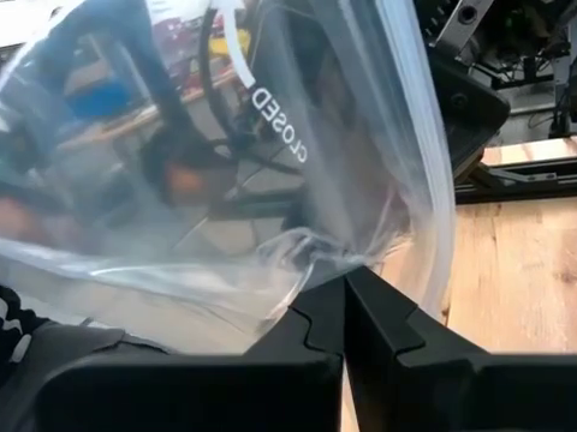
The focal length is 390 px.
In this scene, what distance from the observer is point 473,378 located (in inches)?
1.45

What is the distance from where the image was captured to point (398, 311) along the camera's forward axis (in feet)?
0.236

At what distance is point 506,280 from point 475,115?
0.992ft

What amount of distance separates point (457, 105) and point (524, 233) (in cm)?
36.2

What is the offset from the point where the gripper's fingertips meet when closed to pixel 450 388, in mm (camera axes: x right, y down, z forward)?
(3, 1, -67)

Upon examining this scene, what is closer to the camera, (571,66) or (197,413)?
(197,413)

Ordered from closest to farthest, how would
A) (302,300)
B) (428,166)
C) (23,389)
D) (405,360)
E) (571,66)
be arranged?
(405,360), (302,300), (428,166), (571,66), (23,389)

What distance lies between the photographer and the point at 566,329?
308 mm

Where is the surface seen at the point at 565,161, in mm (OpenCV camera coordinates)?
(363, -72, 491)

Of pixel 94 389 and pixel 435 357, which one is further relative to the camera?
pixel 435 357

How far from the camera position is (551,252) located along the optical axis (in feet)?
1.269

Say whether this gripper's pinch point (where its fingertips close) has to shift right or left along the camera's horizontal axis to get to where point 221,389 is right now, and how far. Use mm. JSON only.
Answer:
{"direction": "left", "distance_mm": 20}

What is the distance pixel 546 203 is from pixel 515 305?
18.3 cm

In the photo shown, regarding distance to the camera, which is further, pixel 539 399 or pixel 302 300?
pixel 302 300

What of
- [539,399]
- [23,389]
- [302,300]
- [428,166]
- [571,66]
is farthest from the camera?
[23,389]

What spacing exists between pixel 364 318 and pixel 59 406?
0.052 m

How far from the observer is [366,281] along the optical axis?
0.286 feet

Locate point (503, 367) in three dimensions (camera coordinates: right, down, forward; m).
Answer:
(0.019, 0.014, 0.034)

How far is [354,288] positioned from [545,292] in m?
0.349

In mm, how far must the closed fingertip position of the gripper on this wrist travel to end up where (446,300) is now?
316

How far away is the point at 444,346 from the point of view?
0.059m

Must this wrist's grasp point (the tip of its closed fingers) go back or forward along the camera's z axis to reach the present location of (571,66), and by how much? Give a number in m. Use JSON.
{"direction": "forward", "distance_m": 0.270}

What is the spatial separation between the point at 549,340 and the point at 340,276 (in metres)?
0.306

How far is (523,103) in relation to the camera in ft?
8.750

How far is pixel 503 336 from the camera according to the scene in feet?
1.059

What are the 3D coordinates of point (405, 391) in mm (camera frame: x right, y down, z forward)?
(17, 25, 55)

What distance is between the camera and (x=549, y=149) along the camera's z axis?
0.564 metres
